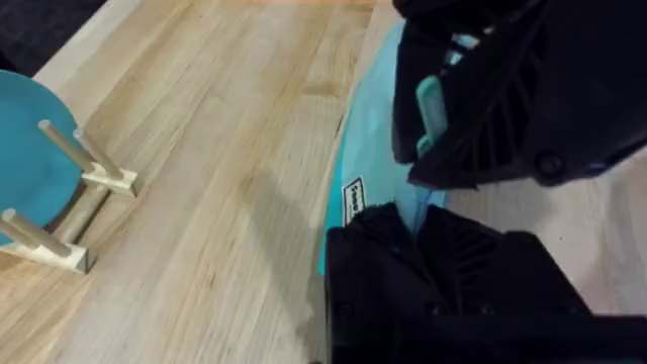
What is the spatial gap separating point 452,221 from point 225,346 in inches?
6.93

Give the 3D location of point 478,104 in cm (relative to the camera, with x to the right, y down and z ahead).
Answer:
(5.9, -3.1, 13.8)

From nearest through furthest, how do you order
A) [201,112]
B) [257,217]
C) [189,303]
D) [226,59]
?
[189,303] → [257,217] → [201,112] → [226,59]

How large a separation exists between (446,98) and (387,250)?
73 millimetres

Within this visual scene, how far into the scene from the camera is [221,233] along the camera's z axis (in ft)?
0.934

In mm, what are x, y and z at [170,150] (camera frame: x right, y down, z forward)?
(-133, -31, 326)

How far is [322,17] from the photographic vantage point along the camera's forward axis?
0.433 metres

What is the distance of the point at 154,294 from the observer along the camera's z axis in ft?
0.852

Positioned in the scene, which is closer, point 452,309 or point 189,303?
point 452,309

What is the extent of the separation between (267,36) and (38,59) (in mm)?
1713

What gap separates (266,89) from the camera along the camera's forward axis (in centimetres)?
36.8

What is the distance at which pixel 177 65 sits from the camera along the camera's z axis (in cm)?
38.6

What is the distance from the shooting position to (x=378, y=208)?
156 mm

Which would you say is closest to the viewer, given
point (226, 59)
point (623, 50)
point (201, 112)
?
point (623, 50)

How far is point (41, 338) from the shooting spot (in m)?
0.243

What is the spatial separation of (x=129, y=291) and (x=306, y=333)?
0.425 ft

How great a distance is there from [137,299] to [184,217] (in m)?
0.067

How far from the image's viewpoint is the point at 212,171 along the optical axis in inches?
12.42

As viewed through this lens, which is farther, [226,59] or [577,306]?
[226,59]

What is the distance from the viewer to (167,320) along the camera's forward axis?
250 millimetres

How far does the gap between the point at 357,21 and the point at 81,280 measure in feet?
1.234

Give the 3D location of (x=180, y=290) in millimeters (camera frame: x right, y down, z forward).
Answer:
(-99, 74, 261)

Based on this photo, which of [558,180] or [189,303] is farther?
[189,303]
